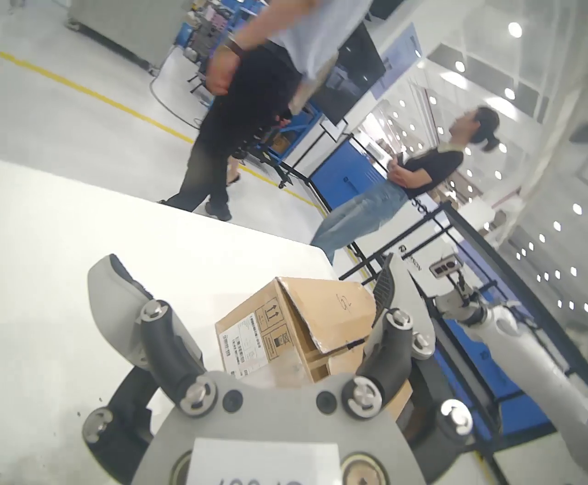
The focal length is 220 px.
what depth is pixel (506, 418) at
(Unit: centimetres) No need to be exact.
approx. 200 cm
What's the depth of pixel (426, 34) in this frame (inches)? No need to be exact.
approx. 108 in
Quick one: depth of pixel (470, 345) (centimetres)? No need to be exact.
approx. 228 cm
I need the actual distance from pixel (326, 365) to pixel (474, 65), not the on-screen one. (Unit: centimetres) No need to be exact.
approx. 574 cm
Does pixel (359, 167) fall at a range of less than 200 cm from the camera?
no
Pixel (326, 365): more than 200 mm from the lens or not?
yes
